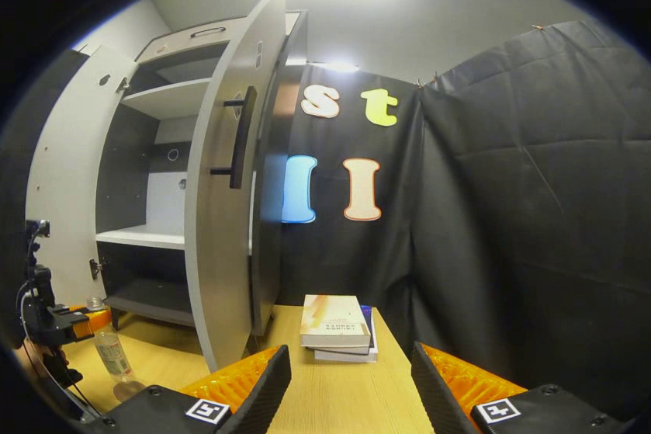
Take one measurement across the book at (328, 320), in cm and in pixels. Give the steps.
Physical span: about 18.2 cm
Opposite edges: (302, 318), (367, 325)
Apparent span = sqrt((367 - 302)^2 + (325 - 318)^2) = 65 px
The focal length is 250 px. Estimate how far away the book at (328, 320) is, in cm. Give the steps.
Distance from the camera = focal length * physical span / apparent span = 250 * 18.2 / 65 = 70.0 cm
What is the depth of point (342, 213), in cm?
106.8
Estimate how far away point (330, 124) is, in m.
1.018
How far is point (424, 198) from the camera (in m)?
1.088
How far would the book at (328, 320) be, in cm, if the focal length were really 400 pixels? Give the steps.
Distance from the camera = focal length * physical span / apparent span = 400 * 18.2 / 65 = 112.0 cm
